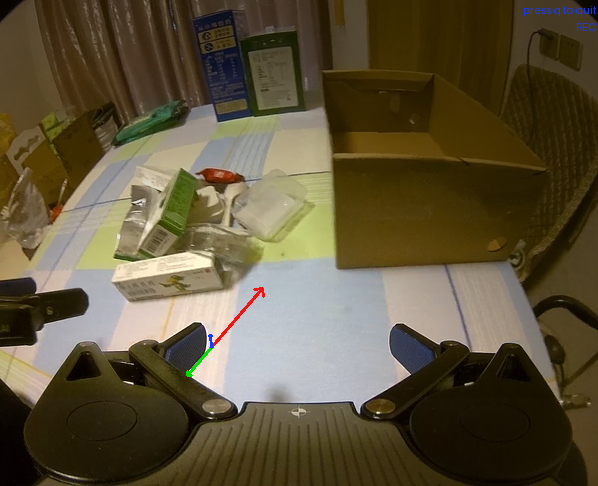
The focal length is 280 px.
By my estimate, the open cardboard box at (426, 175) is 7.7 inches from the camera.
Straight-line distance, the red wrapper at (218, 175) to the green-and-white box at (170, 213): 5.8 inches.
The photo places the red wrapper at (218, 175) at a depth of 15.3 inches.
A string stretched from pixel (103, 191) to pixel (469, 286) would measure 25.9 inches.
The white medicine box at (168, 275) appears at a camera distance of 10.3 inches.
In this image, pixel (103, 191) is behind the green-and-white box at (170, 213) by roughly 8.6 inches.
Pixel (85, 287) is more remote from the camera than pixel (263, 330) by 2.4 inches.
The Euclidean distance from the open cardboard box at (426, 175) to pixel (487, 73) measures 33.2 inches.
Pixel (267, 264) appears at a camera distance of 12.0 inches.
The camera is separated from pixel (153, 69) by 47.4 inches.
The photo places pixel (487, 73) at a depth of 23.4 inches.
